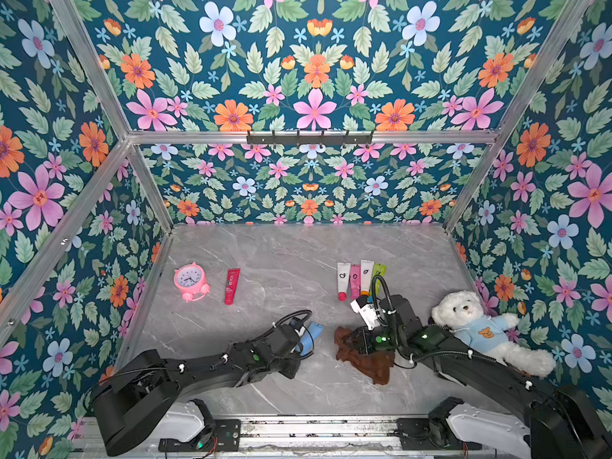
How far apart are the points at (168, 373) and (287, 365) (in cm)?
35.9
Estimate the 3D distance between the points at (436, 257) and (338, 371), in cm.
59.0
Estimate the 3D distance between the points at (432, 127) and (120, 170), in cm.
100.8
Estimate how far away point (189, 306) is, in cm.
99.2
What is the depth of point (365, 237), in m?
1.194
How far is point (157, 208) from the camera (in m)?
1.159
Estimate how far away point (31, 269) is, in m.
0.606
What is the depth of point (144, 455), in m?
0.727
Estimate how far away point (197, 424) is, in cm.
61.5
